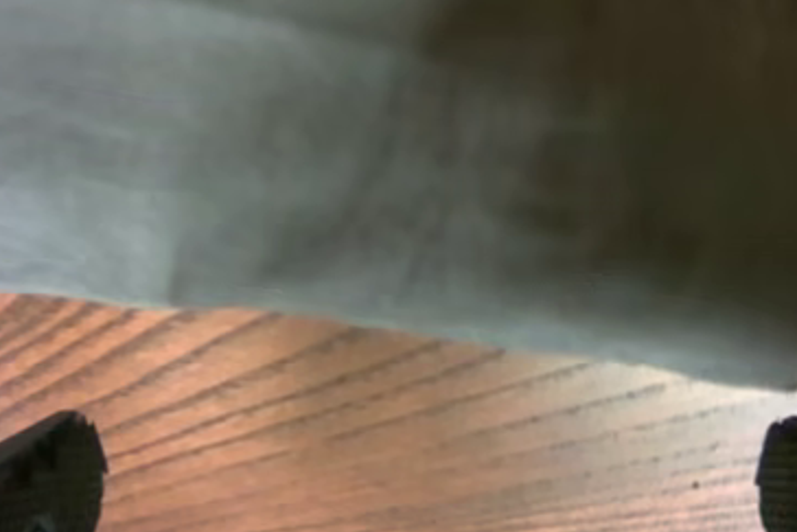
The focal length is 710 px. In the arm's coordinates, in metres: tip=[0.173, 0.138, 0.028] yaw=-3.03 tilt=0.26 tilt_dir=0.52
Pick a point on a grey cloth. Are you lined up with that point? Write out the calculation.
Grey cloth: pixel (423, 66)
Where the gripper would land: (482, 278)
Gap right in the image ≈ -0.007 m
Gap up in the image ≈ 0.044 m
Image right, in the arm's axes = (cos(yaw), sin(yaw)) = (cos(-3.03), sin(-3.03)) = (-0.994, -0.111)
Image up, in the arm's axes = (-sin(yaw), cos(yaw)) = (0.111, -0.994)
Move = gap right × image right + gap up × image up = -0.007 × (-0.994, -0.111) + 0.044 × (0.111, -0.994) = (0.012, -0.043) m
Goal = tip + move = (0.173, 0.138) + (0.012, -0.043) = (0.185, 0.095) m
Length of the move = √(0.012² + (-0.043)²) = 0.045 m
Lined up (within 0.02 m)? 0.045 ≥ 0.02, so no
